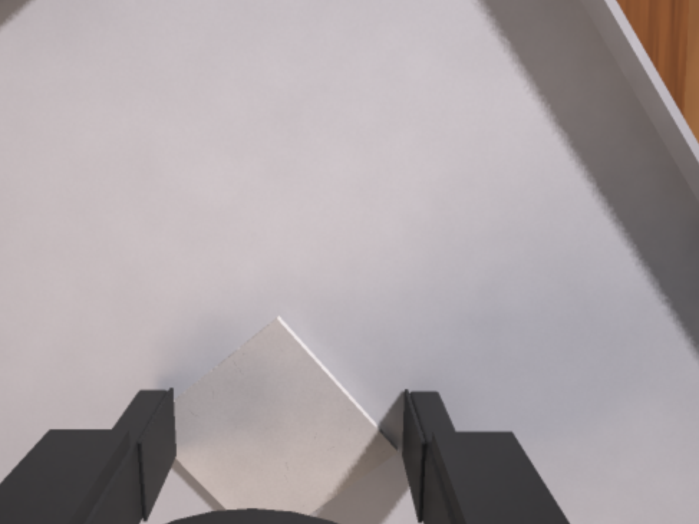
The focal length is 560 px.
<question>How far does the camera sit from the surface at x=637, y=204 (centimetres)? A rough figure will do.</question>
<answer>About 16 cm</answer>
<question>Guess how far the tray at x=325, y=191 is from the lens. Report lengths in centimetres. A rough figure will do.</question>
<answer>About 16 cm</answer>
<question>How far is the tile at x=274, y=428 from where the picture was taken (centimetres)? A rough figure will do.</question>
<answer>About 17 cm</answer>
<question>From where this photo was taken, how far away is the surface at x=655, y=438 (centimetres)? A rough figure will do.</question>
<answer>About 18 cm</answer>
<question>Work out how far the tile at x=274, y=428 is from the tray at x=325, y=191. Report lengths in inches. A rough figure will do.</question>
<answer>About 3 in</answer>
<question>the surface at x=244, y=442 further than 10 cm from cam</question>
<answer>Yes</answer>
